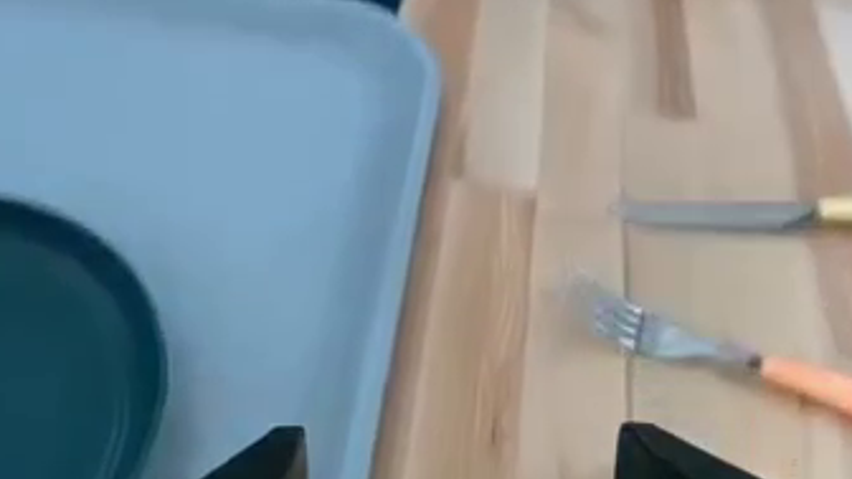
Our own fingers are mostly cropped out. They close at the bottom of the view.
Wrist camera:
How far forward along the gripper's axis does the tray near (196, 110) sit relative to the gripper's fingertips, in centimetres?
Still 34.8 centimetres.
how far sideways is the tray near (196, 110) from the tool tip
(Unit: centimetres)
11.7 centimetres to the left, approximately.
